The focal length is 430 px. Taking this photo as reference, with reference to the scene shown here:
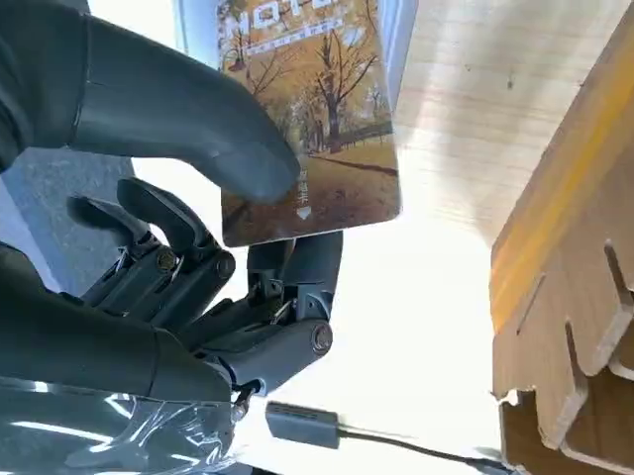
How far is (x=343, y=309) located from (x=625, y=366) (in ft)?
0.678

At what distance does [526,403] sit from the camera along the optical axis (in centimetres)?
16.3

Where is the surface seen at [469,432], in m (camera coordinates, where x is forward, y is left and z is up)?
(0.361, -0.126, -0.163)

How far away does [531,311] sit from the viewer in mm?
172

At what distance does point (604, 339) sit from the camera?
11.5cm

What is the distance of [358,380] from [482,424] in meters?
0.104

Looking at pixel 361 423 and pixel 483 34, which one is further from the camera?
pixel 361 423

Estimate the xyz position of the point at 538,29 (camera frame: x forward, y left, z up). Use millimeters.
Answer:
(210, -105, 100)

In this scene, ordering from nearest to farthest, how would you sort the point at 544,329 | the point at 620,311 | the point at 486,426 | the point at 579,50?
the point at 620,311, the point at 544,329, the point at 579,50, the point at 486,426

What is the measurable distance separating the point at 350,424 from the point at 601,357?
0.322 m

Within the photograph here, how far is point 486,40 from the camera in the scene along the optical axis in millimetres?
216

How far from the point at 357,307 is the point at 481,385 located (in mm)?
109

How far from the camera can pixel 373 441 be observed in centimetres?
40.4

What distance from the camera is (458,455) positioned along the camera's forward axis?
0.384 meters

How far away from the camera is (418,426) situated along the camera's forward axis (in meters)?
0.374

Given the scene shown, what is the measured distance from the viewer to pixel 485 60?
0.222 m

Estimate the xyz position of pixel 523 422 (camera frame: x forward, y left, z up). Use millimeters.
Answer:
(158, -75, -67)

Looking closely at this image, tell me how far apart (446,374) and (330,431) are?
13.6 centimetres

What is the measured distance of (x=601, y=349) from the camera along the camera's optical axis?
116 mm

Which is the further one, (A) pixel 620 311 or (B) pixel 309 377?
(B) pixel 309 377

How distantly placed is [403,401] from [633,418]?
0.768 ft

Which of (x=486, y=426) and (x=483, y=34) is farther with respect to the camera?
(x=486, y=426)

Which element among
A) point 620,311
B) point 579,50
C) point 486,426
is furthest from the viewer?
point 486,426
